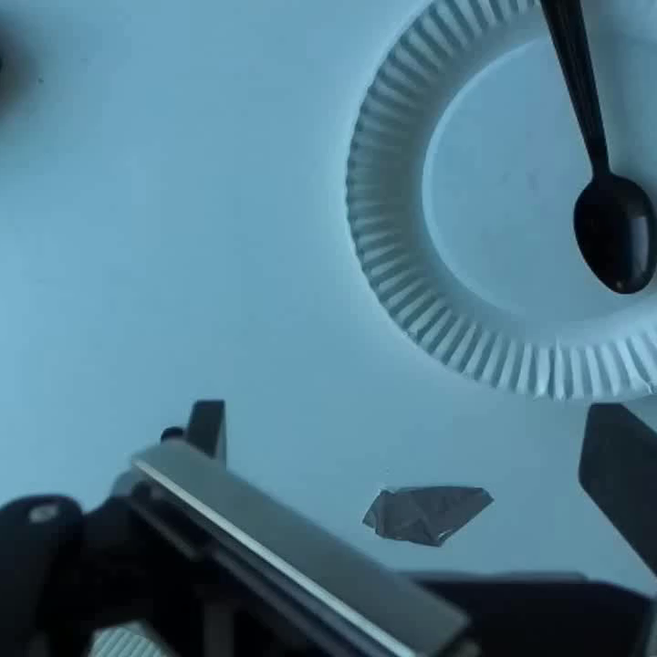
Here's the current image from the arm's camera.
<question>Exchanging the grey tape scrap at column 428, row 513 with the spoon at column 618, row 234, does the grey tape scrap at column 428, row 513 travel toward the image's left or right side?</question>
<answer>Right.</answer>
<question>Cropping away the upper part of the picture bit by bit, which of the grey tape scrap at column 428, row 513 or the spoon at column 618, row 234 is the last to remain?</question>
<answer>The grey tape scrap.</answer>
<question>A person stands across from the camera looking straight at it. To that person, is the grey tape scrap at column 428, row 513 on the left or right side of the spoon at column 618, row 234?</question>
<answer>Right.</answer>
